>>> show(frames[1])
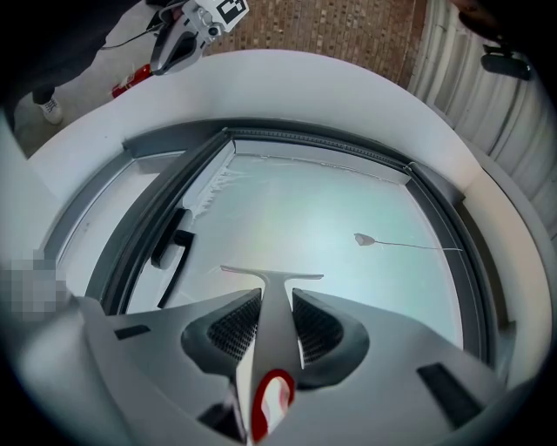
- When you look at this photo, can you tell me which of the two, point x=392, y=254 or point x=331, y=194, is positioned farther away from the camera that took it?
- point x=331, y=194
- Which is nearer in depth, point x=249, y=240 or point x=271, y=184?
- point x=249, y=240
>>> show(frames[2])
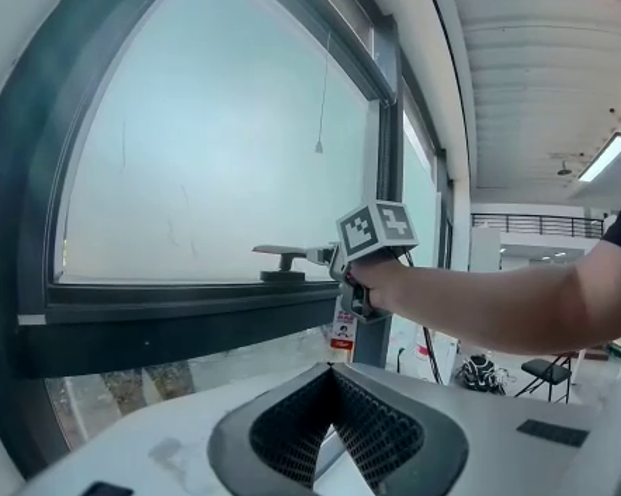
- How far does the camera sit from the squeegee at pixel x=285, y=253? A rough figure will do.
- 0.47 m
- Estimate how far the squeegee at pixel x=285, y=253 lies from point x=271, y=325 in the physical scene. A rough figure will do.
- 0.16 m
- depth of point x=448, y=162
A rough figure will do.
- 2.46 m
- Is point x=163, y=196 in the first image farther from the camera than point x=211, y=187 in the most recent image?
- no
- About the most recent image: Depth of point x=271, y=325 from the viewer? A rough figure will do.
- 0.39 m
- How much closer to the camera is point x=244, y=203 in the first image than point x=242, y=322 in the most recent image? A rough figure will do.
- 0.05 m
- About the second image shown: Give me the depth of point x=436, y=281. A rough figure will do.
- 0.21 m
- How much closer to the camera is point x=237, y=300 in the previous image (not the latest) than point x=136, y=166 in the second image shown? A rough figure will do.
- 0.18 m
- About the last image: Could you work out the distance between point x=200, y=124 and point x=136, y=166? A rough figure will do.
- 0.13 m
